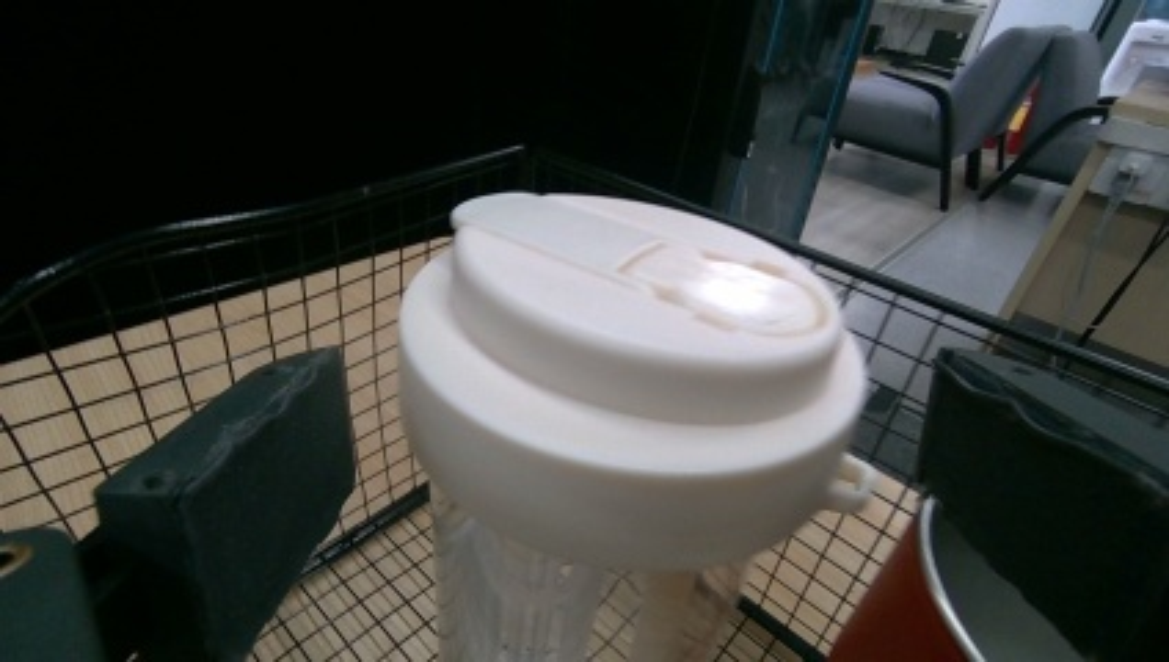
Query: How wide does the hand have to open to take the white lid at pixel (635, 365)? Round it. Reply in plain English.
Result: The breadth of the white lid at pixel (635, 365) is about 7 cm.
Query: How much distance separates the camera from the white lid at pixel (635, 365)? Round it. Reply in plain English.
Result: From where the picture was taken, the white lid at pixel (635, 365) is about 8 cm away.
